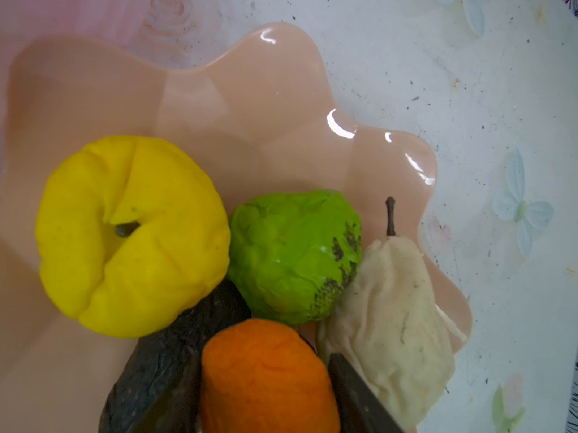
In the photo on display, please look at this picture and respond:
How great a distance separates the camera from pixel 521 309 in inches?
11.85

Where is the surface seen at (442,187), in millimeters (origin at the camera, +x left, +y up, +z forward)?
(-150, 26, 259)

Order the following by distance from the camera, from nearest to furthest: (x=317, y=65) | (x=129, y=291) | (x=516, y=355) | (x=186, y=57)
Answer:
(x=129, y=291) < (x=317, y=65) < (x=186, y=57) < (x=516, y=355)

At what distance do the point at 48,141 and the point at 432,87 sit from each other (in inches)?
12.00

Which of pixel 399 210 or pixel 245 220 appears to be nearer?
pixel 245 220

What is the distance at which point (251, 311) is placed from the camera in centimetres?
11.9

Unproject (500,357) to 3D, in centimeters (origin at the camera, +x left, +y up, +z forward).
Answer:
(-22.8, -14.4, 28.1)

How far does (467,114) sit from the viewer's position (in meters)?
0.281

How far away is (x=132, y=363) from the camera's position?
0.318 ft

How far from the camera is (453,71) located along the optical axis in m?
0.275

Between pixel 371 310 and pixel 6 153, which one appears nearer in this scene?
pixel 6 153

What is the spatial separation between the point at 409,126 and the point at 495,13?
190mm

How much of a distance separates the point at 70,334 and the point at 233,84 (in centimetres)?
13.7

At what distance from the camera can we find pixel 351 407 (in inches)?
2.75

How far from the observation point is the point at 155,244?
0.232ft

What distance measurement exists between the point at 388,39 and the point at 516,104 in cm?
19.1

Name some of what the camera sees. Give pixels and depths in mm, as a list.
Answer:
- green knobbly fruit [293,254]: 101 mm
- orange [263,360]: 75 mm
- dark avocado [166,360]: 95 mm
- peach bowl [225,112]: 129 mm
- yellow lemon [132,232]: 71 mm

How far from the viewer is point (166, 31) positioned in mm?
157
